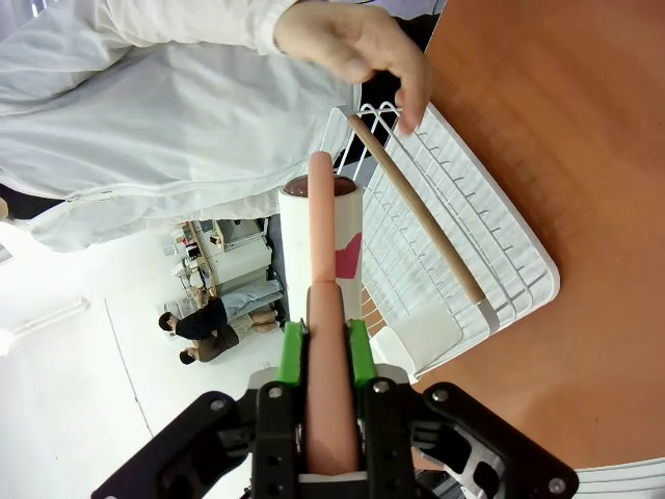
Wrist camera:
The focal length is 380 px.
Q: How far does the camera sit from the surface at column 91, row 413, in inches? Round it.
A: 156
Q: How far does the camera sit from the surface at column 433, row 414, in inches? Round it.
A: 4
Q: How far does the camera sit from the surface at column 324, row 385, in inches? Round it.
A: 5
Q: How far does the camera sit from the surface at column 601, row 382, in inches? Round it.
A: 14
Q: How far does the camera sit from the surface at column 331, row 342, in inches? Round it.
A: 5
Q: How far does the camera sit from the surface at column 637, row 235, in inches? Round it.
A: 11
